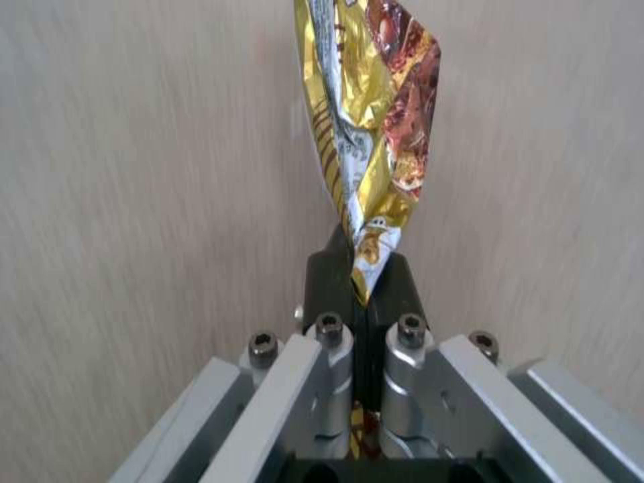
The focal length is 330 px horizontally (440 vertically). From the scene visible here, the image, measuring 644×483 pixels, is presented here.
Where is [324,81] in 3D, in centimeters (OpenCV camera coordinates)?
(0.1, -4.4, 11.9)

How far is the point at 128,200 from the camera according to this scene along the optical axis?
16.2 cm

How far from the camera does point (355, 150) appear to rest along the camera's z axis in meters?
0.12

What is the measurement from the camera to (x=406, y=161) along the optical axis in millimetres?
115

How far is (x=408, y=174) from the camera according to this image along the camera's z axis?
0.12 metres

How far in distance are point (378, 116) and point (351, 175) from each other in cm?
1.8

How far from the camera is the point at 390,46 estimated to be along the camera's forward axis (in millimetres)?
114

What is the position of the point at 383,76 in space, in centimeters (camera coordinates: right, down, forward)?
(2.1, -4.3, 11.4)

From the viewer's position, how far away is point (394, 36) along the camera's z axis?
114mm

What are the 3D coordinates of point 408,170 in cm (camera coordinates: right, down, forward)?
(3.0, -1.9, 11.5)

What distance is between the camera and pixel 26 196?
0.15 meters

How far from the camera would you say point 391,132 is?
0.375ft

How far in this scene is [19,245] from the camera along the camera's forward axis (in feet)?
0.49
